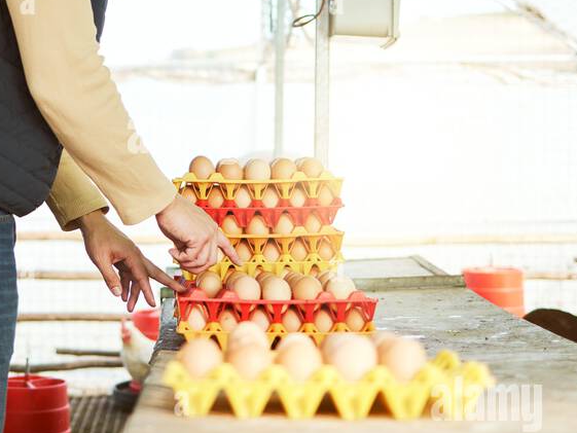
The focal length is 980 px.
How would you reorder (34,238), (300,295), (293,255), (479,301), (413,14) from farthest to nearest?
(413,14), (34,238), (479,301), (293,255), (300,295)

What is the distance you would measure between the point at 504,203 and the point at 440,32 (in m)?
1.81

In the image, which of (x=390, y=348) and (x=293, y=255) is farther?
(x=293, y=255)

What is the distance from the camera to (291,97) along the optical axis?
10121 mm

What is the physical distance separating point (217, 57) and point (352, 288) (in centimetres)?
794

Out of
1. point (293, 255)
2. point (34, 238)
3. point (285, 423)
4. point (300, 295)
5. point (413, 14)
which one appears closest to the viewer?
point (285, 423)

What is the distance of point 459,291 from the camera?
3.68 metres

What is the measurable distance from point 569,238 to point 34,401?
610 centimetres

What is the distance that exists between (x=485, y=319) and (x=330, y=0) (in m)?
1.95

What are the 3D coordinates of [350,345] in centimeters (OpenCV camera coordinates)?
(10, 21, 166)

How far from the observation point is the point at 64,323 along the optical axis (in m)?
8.12

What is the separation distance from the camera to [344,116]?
32.1ft

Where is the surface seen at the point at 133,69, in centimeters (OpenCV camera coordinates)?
(-154, -146, 957)

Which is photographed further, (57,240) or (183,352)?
(57,240)

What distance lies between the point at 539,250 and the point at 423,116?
5.75 feet

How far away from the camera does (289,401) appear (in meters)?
1.55

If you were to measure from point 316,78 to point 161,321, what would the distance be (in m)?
1.58

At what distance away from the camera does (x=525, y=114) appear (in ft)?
31.3

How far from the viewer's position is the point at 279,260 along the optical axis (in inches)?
110

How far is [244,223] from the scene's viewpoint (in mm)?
2829

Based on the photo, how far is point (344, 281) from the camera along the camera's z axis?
2.48 meters

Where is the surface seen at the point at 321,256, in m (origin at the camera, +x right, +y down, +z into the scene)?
(0.09, 0.11, 2.85)

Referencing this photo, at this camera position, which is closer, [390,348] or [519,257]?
[390,348]
